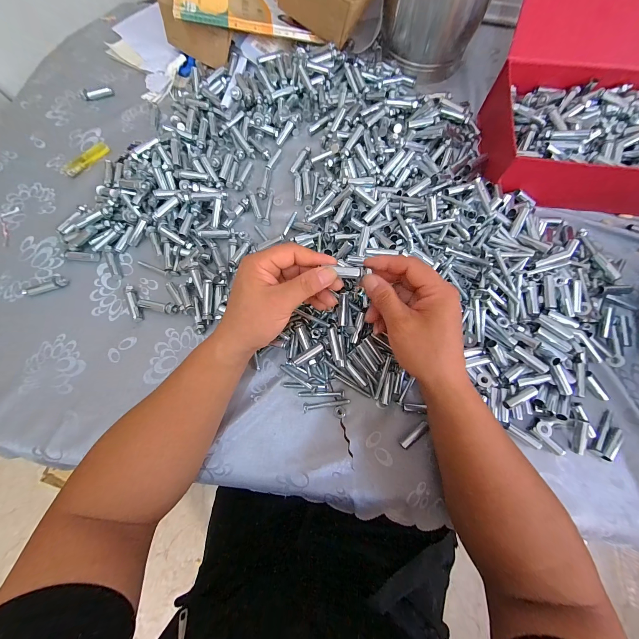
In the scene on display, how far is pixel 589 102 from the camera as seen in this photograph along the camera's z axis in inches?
14.52

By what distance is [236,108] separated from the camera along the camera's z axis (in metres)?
0.441

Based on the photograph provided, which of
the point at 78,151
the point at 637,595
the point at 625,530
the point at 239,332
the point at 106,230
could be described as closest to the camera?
the point at 239,332

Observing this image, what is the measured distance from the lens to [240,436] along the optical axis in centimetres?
31.4

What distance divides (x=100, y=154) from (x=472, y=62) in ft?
2.205

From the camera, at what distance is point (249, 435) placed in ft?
1.036

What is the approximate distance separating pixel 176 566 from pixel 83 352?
98.2cm

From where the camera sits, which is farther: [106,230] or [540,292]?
[106,230]

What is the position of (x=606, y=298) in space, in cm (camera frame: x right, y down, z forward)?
(38.4, -2.8, 35.9)

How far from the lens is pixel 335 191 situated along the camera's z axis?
15.04 inches

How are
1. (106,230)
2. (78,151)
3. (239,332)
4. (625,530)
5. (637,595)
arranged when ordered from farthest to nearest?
(637,595) → (78,151) → (106,230) → (625,530) → (239,332)

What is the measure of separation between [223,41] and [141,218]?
0.362 m

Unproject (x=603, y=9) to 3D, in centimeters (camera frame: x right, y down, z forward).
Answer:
(37.8, -41.4, 35.7)

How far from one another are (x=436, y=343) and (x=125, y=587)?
0.333 meters

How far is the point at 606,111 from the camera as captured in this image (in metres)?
0.364

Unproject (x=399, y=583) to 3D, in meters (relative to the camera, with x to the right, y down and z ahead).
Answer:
(0.114, 0.378, 0.384)

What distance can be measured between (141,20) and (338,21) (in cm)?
40.4

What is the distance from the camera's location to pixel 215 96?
0.450 metres

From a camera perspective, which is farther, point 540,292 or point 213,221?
point 213,221

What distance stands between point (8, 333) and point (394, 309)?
0.497 meters

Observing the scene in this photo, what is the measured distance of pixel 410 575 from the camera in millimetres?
391

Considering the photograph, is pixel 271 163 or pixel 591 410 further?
pixel 271 163

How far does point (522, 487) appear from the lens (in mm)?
233
